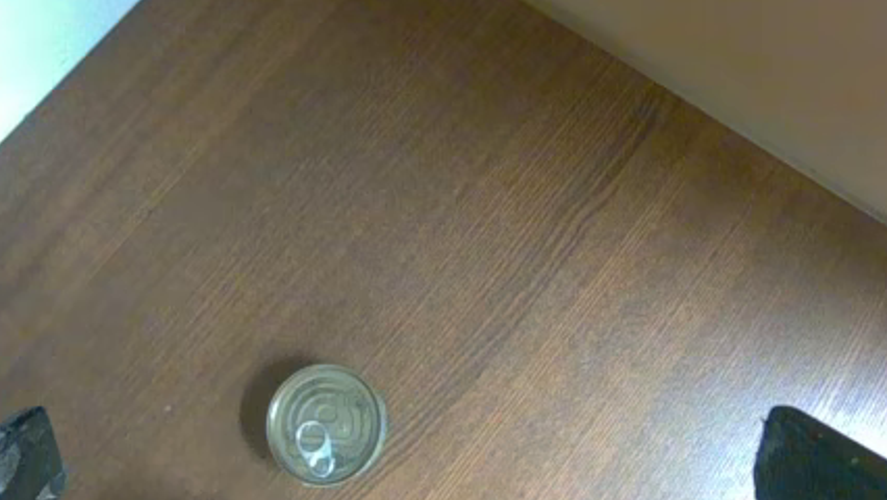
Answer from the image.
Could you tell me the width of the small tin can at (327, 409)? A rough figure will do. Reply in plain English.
The small tin can at (327, 409) is roughly 74 mm across.

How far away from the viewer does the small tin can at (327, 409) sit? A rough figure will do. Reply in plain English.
The small tin can at (327, 409) appears at a camera distance of 438 mm.

